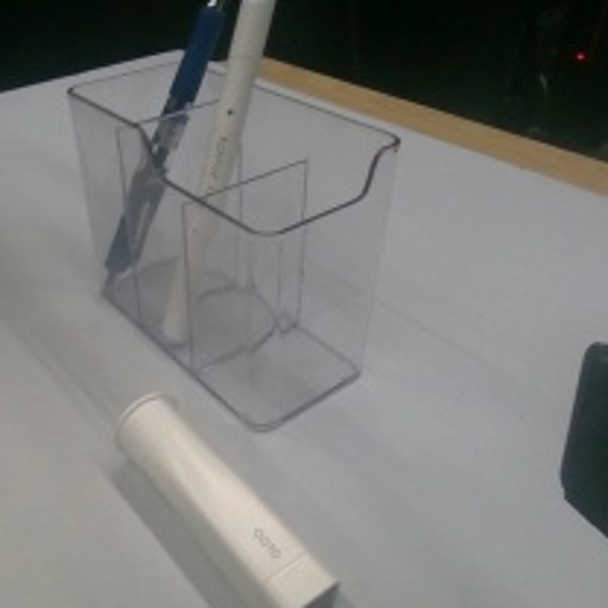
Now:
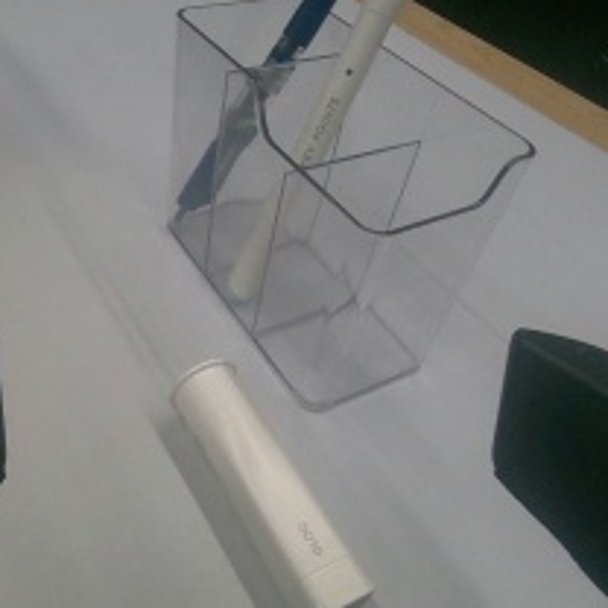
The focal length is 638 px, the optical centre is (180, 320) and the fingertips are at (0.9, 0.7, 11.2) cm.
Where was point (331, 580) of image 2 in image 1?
[293, 579]
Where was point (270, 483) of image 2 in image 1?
[220, 498]
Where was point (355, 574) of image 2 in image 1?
[316, 569]
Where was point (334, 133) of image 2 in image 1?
[228, 167]
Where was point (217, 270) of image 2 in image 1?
[153, 322]
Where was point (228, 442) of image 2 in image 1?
[173, 467]
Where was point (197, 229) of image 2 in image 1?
[128, 288]
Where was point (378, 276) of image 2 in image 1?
[297, 294]
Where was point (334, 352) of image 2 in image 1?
[272, 373]
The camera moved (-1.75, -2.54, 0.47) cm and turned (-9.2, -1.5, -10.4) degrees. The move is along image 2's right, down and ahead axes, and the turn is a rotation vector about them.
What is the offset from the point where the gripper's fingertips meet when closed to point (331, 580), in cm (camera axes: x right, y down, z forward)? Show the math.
Match in image 1: (293, 579)
Lens distortion: small
Corrected for the turn = (293, 579) rotated by (9.2, 1.5, 10.4) degrees = (267, 484)
Disparity in y = 484 - 580 = -96 px
Pixels from centre = 484 - 320 = 164 px
Depth = (focal length × move down - pixels from centre × move ahead) / disparity = (638 × (-2.54) - 164 × 0.47) / (-96) = (-1620.52 - 77.08) / (-96) = -1697.6 / (-96) = 17.7 cm
Right of the camera = (x - centre x) × depth / focal length = (331 - 180) × 17.7 / 638 = 4.2 cm
Down from the camera = (y - centre y) × depth / focal length = (580 - 320) × 17.7 / 638 = 7.2 cm
Offset = (right, down, depth) - fingertips = (4.2, 7.2, 17.7) - (0.9, 0.7, 11.2) = (3.3, 6.5, 6.5) cm
Between the fingers? no
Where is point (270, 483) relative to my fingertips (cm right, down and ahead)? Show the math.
Match in image 1: (220, 498)
Lens distortion: small
Corrected for the turn = (220, 498) rotated by (9.2, 1.5, 10.4) degrees = (212, 398)
Disparity in y = 398 - 483 = -85 px
Pixels from centre = 398 - 320 = 78 px
Depth = (focal length × move down - pixels from centre × move ahead) / disparity = (638 × (-2.54) - 78 × 0.47) / (-85) = (-1620.52 - 36.66) / (-85) = -1657.18 / (-85) = 19.5 cm
Right of the camera = (x - centre x) × depth / focal length = (270 - 180) × 19.5 / 638 = 2.8 cm
Down from the camera = (y - centre y) × depth / focal length = (483 - 320) × 19.5 / 638 = 5.0 cm
Offset = (right, down, depth) - fingertips = (2.8, 5.0, 19.5) - (0.9, 0.7, 11.2) = (1.9, 4.3, 8.3) cm
Between the fingers? no
